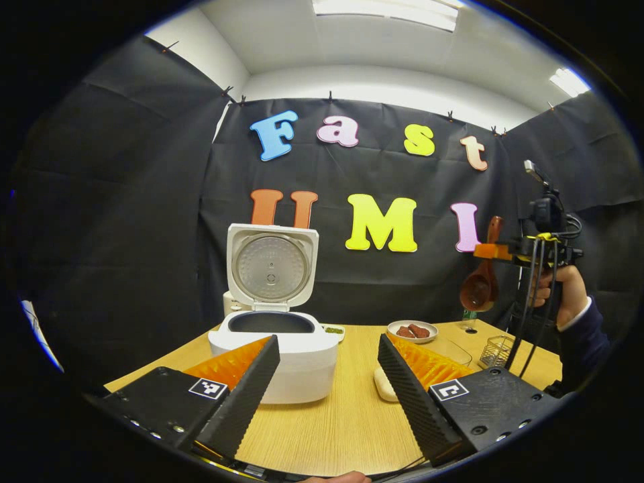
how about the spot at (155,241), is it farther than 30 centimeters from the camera yes
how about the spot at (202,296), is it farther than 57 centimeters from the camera yes
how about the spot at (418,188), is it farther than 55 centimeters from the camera yes
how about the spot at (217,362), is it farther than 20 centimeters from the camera no
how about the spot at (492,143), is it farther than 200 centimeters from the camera no
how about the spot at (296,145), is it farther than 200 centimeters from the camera no
